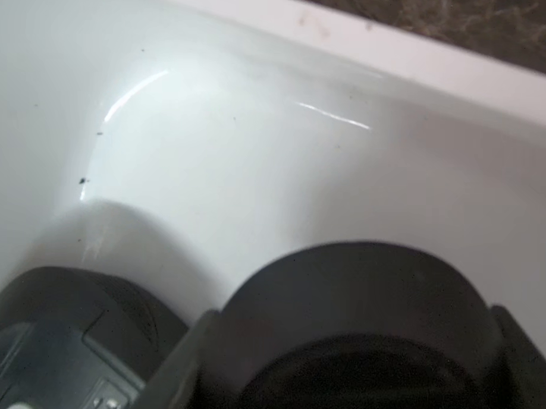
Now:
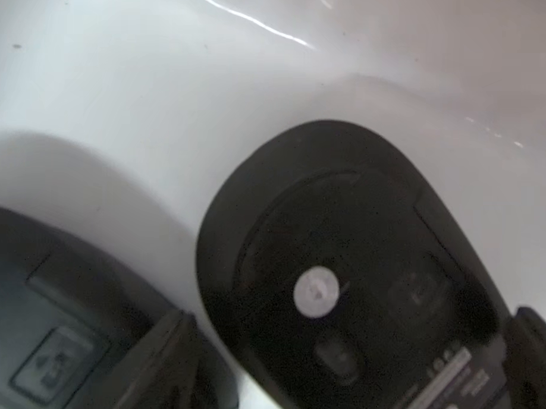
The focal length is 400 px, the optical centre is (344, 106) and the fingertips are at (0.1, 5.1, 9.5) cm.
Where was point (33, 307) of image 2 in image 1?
[87, 361]
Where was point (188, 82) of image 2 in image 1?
[223, 153]
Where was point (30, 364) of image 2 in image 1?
[87, 406]
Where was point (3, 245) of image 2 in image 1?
[68, 308]
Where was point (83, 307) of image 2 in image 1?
[121, 363]
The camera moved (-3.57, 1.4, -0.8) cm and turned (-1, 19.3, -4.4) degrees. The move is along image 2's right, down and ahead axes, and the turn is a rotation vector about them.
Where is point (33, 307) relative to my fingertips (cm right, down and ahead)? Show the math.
Match in image 1: (87, 361)
Lens distortion: small
With the camera's turn undone = (87, 361) rotated by (1, -19.3, 4.4) degrees = (-192, 411)
Parallax in x = -192 - 33 = -225 px
Pixels from centre = -192 - 344 = -536 px
Depth = (focal length · move right - pixels from centre · move ahead) / parallax = (400 · (-3.57) - (-536) · (-0.8)) / (-225) = (-1428 - 428.8) / (-225) = -1856.8 / (-225) = 8.3 cm
Right of the camera ≈ -6.5 cm
Down from the camera ≈ 3.9 cm
Offset = (right, down, depth) - fingertips = (-6.5, 3.9, 8.3) - (0.1, 5.1, 9.5) = (-6.6, -1.2, -1.2) cm
Between the fingers? no
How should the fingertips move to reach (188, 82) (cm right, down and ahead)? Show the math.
Match in image 1: (223, 153)
Lens distortion: small
With the camera's turn undone = (223, 153) rotated by (1, -19.3, 4.4) degrees = (49, 137)
Parallax in x = 49 - 188 = -139 px
Pixels from centre = 49 - 344 = -295 px
Depth = (focal length · move right - pixels from centre · move ahead) / parallax = (400 · (-3.57) - (-295) · (-0.8)) / (-139) = (-1428 - 236) / (-139) = -1664 / (-139) = 12.0 cm
Right of the camera = (x - centre x) · depth / focal length = (188 - 344) · 12.0 / 400 = -4.7 cm
Down from the camera = (y - centre y) · depth / focal length = (82 - 106) · 12.0 / 400 = -0.7 cm
Offset = (right, down, depth) - fingertips = (-4.7, -0.7, 12.0) - (0.1, 5.1, 9.5) = (-4.8, -5.8, 2.5) cm
Between the fingers? no
